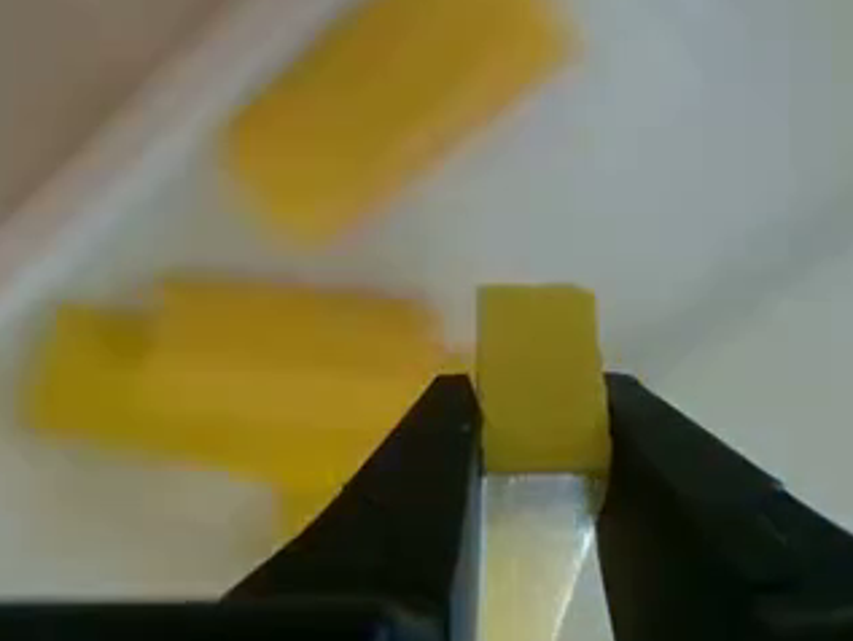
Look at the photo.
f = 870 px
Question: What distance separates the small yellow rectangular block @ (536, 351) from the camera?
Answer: 95 millimeters.

